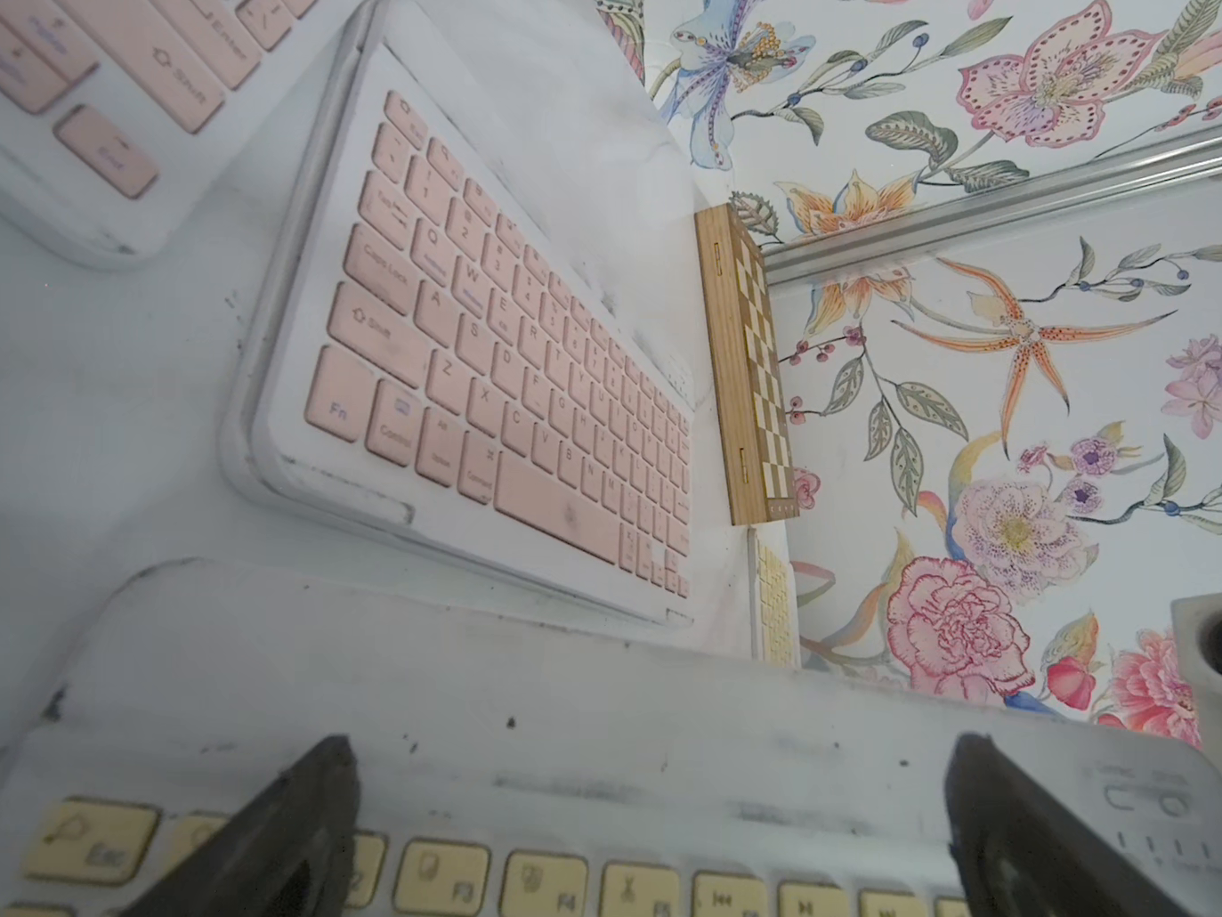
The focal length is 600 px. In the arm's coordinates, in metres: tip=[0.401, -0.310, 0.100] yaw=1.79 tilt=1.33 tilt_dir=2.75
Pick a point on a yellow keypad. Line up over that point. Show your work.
Yellow keypad: at (92, 838)
Going straight down, the gripper lands at: (286, 767)
Offset right in the picture ≈ -0.043 m
Offset up in the picture ≈ -0.007 m
Picture right, in the arm's axes = (cos(yaw), sin(yaw)) = (cos(1.79), sin(1.79)) = (-0.217, 0.976)
Picture up, in the arm's axes = (-sin(yaw), cos(yaw)) = (-0.976, -0.217)
Move = offset right * picture right + offset up * picture up = -0.043 * (-0.217, 0.976) + (-0.007) * (-0.976, -0.217) = (0.016, -0.040) m
Goal = tip + move = (0.401, -0.310) + (0.016, -0.040) = (0.417, -0.350) m
Length of the move = sqrt(0.016^2 + (-0.040)^2) = 0.043 m
Lined up already (within 0.02 m)? 0.043 >= 0.02, so no
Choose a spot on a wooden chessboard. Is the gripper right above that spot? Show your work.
Wooden chessboard: at (732, 266)
Going straight down, the gripper lands at: (286, 767)
Offset right in the picture ≈ 0.266 m
Offset up in the picture ≈ 0.324 m
Picture right, in the arm's axes = (cos(yaw), sin(yaw)) = (cos(1.79), sin(1.79)) = (-0.217, 0.976)
Picture up, in the arm's axes = (-sin(yaw), cos(yaw)) = (-0.976, -0.217)
Move = offset right * picture right + offset up * picture up = 0.266 * (-0.217, 0.976) + 0.324 * (-0.976, -0.217) = (-0.374, 0.189) m
Goal = tip + move = (0.401, -0.310) + (-0.374, 0.189) = (0.027, -0.121) m
Length of the move = sqrt((-0.374)^2 + 0.189^2) = 0.419 m
Lined up (within 0.02 m)? 0.419 >= 0.02, so no
